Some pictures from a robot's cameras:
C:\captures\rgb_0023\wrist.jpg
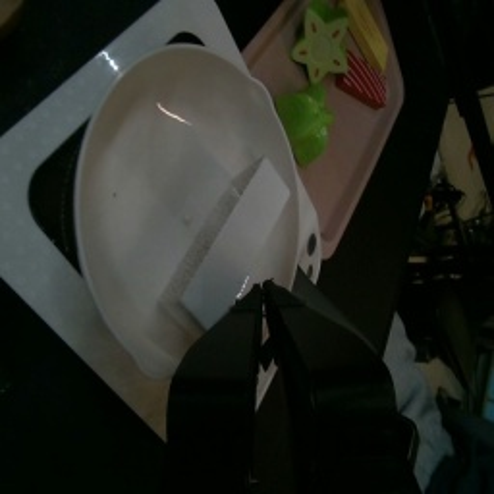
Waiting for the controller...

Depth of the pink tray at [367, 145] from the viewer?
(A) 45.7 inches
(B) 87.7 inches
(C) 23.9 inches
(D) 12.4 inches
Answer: (D) 12.4 inches
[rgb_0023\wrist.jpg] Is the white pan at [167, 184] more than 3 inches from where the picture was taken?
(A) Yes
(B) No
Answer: (A) Yes
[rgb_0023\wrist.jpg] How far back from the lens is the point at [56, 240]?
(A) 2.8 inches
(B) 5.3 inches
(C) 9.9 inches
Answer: (B) 5.3 inches
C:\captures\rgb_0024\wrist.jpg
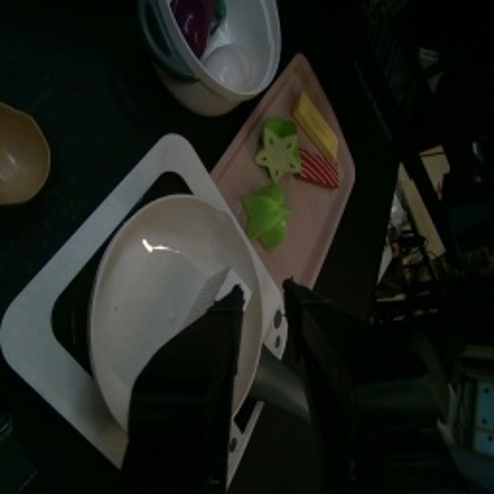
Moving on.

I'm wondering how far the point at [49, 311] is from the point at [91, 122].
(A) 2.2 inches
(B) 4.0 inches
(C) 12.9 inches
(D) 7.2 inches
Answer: (B) 4.0 inches
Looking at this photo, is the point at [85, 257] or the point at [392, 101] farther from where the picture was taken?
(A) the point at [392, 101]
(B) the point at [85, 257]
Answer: (A) the point at [392, 101]
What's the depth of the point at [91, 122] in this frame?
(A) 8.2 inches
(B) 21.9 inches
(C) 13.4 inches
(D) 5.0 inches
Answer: (A) 8.2 inches
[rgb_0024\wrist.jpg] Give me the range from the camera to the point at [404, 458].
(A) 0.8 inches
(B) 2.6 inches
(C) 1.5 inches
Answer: (B) 2.6 inches
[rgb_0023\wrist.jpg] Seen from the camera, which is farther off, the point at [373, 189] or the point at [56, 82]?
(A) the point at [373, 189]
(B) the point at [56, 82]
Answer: (A) the point at [373, 189]
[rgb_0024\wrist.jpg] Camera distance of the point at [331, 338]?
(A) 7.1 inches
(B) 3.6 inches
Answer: (B) 3.6 inches
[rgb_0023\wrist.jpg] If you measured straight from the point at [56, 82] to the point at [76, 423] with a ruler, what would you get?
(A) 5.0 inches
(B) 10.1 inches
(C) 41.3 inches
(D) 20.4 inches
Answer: (A) 5.0 inches
